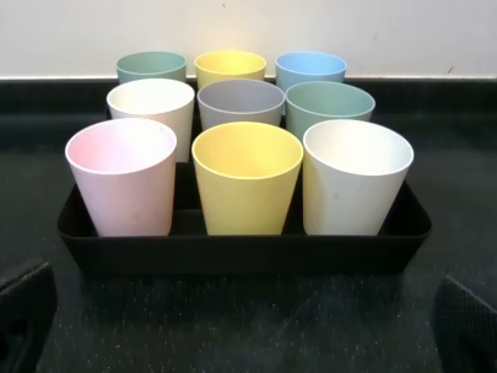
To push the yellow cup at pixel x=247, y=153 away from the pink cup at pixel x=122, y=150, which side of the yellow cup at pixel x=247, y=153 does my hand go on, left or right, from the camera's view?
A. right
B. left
B.
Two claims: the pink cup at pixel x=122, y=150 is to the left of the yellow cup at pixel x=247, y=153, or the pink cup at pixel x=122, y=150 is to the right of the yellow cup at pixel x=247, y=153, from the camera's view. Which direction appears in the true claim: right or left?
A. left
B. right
A.
